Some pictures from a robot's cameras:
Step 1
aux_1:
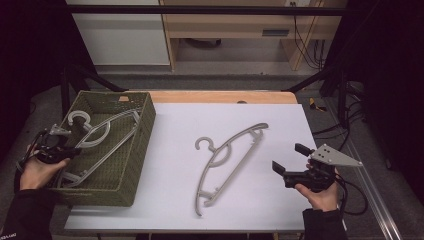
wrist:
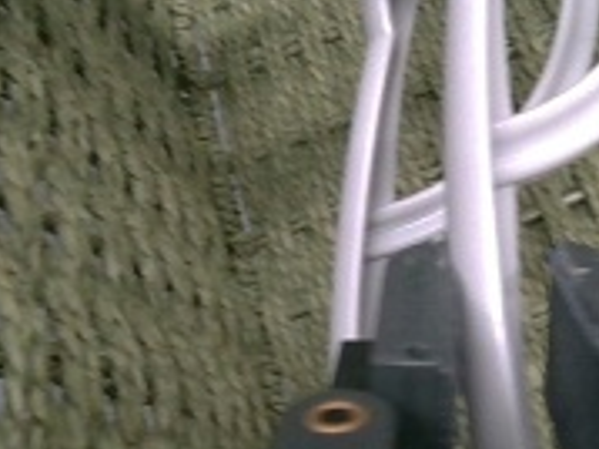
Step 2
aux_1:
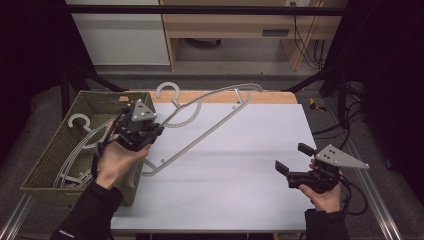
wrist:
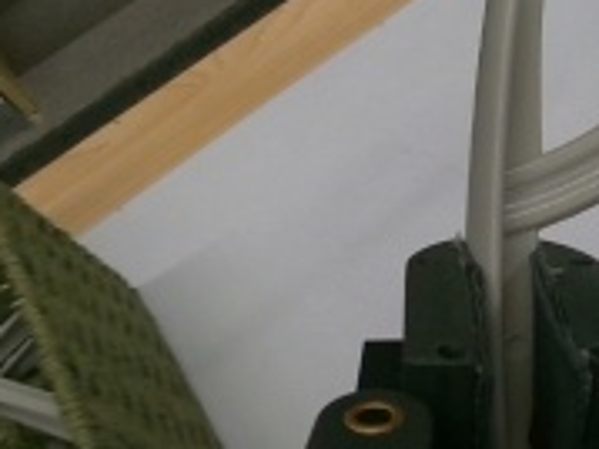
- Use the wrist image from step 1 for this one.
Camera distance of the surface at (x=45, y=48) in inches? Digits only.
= 5.6
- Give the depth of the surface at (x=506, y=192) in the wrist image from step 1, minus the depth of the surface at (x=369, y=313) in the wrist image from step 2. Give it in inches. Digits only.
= -10.3
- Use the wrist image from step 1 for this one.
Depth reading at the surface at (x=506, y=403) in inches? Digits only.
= 3.4
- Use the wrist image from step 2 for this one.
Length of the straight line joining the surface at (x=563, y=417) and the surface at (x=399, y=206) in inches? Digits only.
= 12.3
